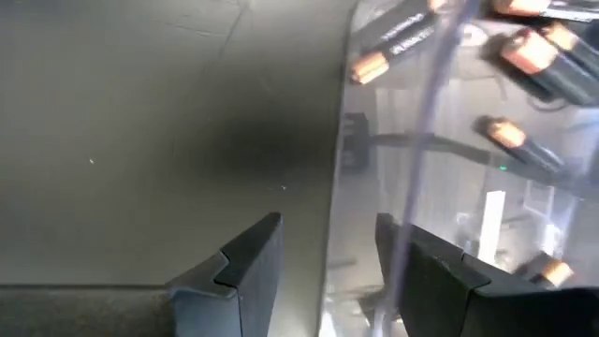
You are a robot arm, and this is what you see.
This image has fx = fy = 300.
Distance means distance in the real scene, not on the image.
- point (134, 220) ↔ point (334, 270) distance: 10.7cm
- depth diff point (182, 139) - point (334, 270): -3.2cm
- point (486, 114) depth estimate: 15.3cm
